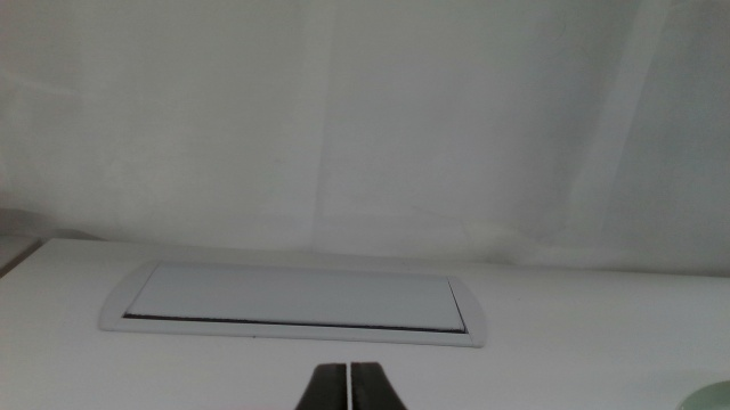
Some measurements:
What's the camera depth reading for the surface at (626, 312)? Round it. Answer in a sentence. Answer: The surface at (626, 312) lies at roughly 20 in from the camera.
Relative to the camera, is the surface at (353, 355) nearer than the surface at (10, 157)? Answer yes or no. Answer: Yes.
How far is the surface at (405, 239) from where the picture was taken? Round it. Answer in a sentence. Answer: The distance between the camera and the surface at (405, 239) comes out to 23 in.
